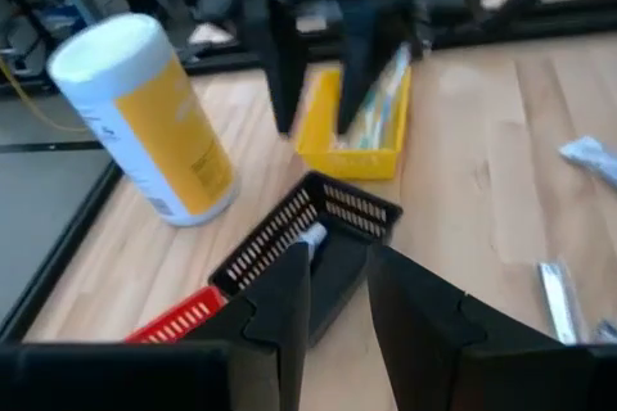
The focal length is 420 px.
Counting only the direction the gripper points, the white tube at 307,233 is ahead of the jaw tips by 28.5 cm.
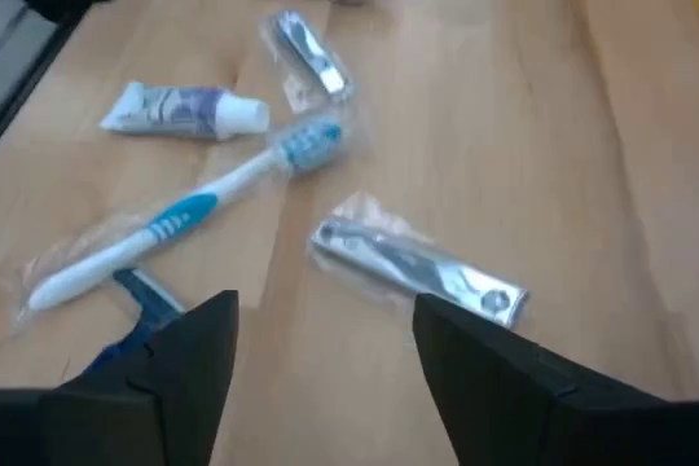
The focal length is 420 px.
Counting only the direction the gripper points, the white tube is ahead of the jaw tips by 12.3 cm.
